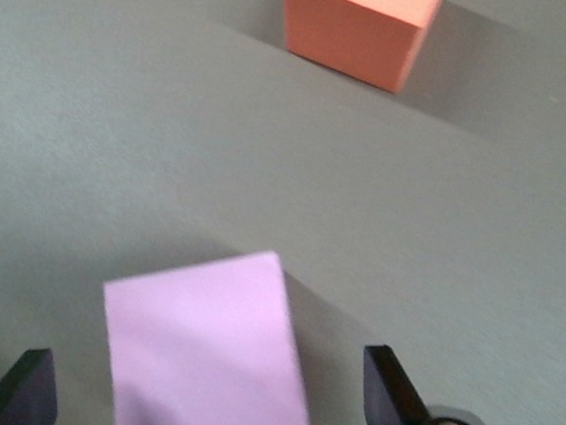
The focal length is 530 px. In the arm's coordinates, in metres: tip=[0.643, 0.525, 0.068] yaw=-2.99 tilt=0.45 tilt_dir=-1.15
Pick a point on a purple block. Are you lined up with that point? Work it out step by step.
Purple block: at (206, 376)
Where the gripper would land: (213, 355)
Error right in the image ≈ -0.002 m
Error up in the image ≈ -0.006 m
Image right, in the arm's axes = (cos(yaw), sin(yaw)) = (cos(-2.99), sin(-2.99)) = (-0.989, -0.151)
Image up, in the arm's axes = (-sin(yaw), cos(yaw)) = (0.151, -0.989)
Move = error right × image right + error up × image up = -0.002 × (-0.989, -0.151) + (-0.006) × (0.151, -0.989) = (0.001, 0.006) m
Target = tip + move = (0.643, 0.525) + (0.001, 0.006) = (0.644, 0.531) m
Distance to move = √(0.001² + 0.006²) = 0.006 m
Lined up (within 0.02 m)? 0.006 < 0.02, so yes
